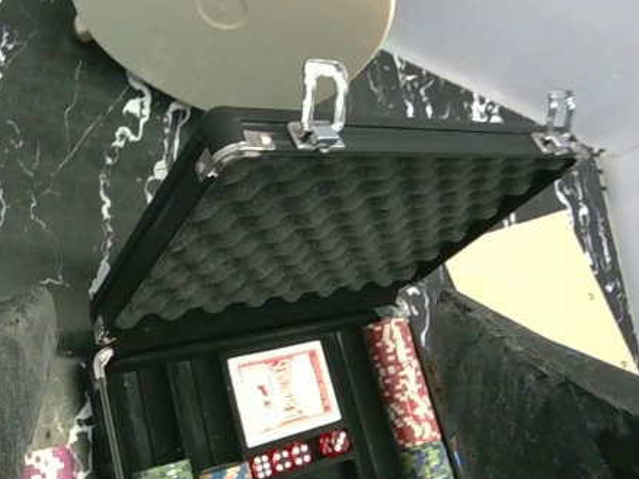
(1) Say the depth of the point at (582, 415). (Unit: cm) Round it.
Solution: 9 cm
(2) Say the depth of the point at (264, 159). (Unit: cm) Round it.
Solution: 30 cm
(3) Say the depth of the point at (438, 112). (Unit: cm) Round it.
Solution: 79 cm
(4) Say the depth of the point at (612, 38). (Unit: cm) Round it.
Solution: 79 cm
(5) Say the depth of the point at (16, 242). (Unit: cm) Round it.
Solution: 43 cm
